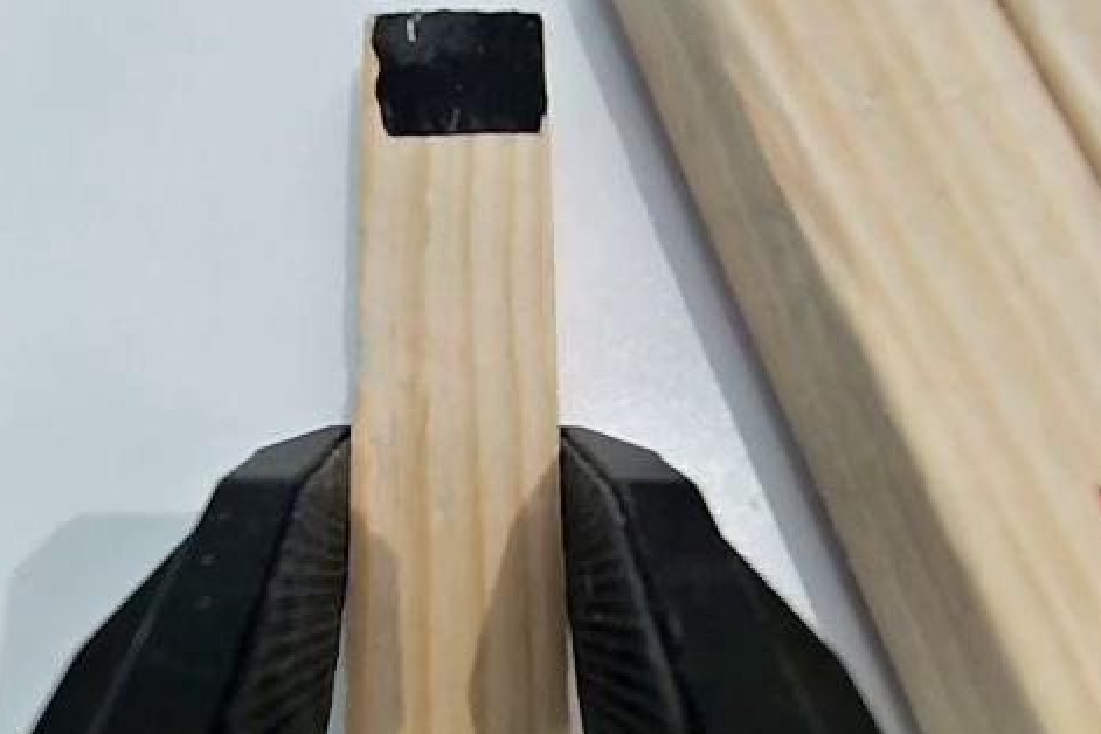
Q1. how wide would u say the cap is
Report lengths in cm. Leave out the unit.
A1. 2.4

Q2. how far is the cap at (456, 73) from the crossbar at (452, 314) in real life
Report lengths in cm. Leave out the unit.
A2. 3.7

